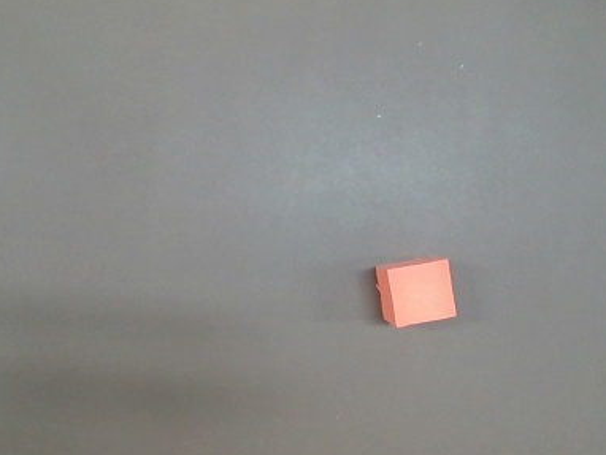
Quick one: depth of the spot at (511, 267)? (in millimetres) Its depth is about 675 mm.
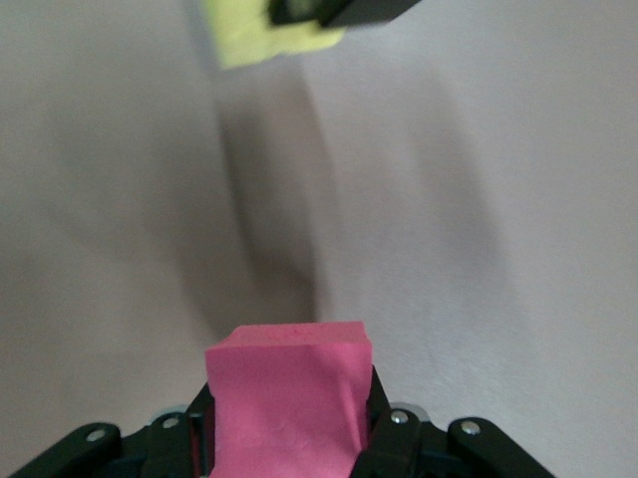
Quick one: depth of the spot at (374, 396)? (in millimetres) Its depth is about 129 mm.
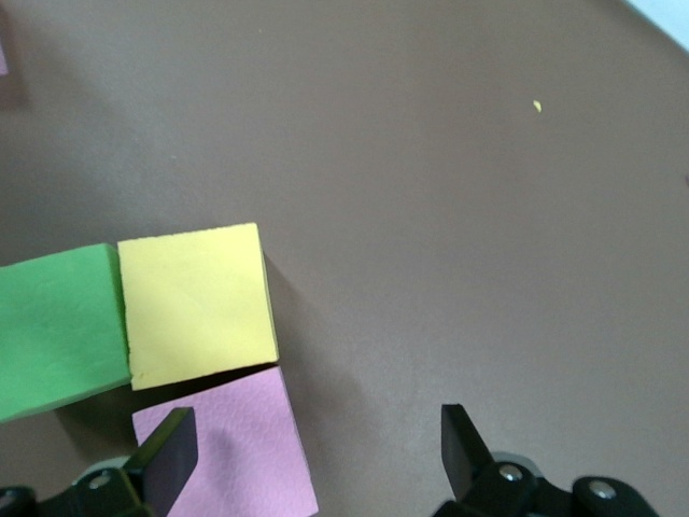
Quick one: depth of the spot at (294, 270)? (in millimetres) Its depth is about 246 mm.
